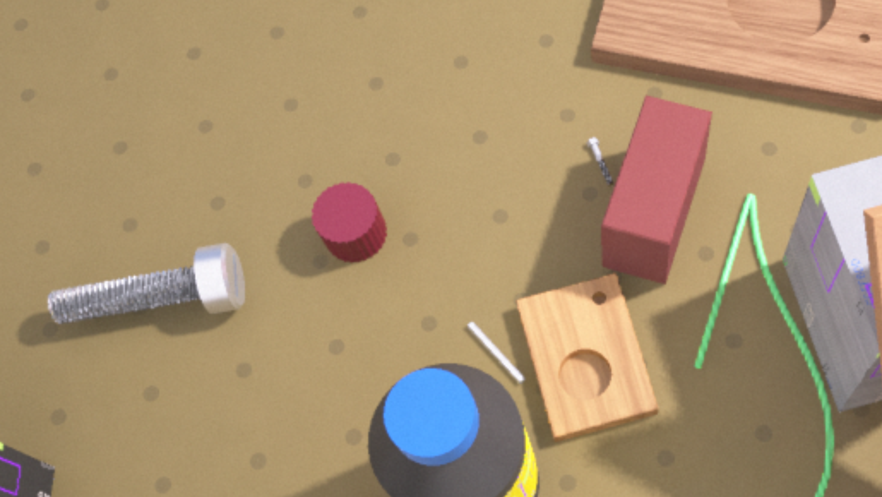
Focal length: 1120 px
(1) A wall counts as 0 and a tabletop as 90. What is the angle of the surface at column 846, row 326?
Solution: approximately 0°
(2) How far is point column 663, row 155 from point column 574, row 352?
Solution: approximately 92 millimetres
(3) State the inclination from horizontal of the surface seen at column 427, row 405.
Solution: approximately 0°
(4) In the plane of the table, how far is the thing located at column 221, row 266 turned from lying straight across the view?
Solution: approximately 7°
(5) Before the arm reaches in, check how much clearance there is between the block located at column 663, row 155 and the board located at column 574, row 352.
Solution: approximately 4 millimetres
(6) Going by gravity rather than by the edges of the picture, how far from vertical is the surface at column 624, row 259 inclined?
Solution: approximately 0°
